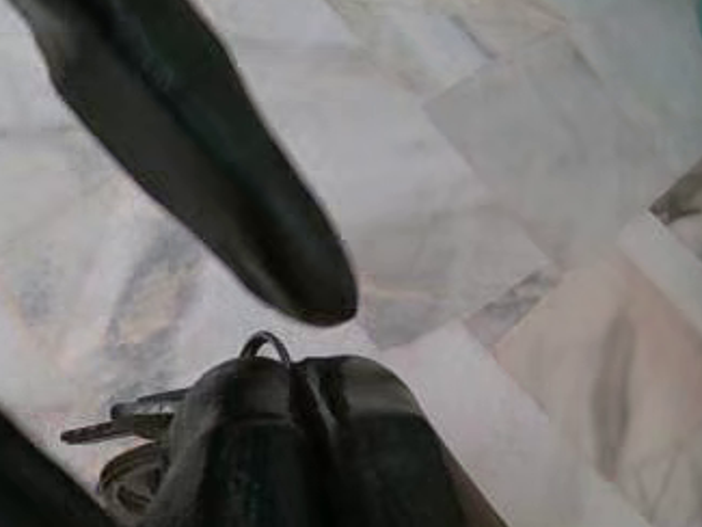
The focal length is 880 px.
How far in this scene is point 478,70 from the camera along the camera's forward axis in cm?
135.0

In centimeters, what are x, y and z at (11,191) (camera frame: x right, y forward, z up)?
(-37.3, 94.3, 8.0)

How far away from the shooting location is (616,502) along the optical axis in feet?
3.593

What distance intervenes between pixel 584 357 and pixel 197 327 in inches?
20.72

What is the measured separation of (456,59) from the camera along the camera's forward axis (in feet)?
4.404

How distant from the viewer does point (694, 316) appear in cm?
130.5

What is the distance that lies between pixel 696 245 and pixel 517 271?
1.142ft

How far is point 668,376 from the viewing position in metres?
1.228

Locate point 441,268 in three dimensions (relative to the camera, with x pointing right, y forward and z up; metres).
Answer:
(0.114, 1.145, -0.008)

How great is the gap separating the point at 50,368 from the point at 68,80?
31.00 inches

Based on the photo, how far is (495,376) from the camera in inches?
43.41

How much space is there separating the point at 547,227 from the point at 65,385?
0.705 metres

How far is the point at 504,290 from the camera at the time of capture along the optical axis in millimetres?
1173

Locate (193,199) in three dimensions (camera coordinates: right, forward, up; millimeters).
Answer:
(-24, 134, 10)

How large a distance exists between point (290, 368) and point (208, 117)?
0.055 meters

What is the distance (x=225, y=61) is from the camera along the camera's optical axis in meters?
0.135

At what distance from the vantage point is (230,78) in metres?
0.134

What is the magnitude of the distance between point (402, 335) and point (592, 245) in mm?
365
